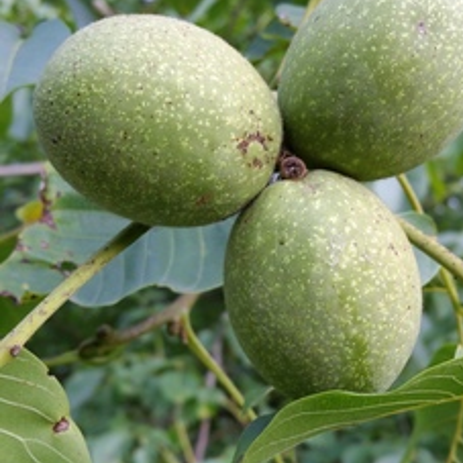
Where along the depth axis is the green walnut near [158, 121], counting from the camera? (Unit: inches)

approx. 11.5 in

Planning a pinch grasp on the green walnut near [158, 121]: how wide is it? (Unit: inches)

approx. 1.6 in

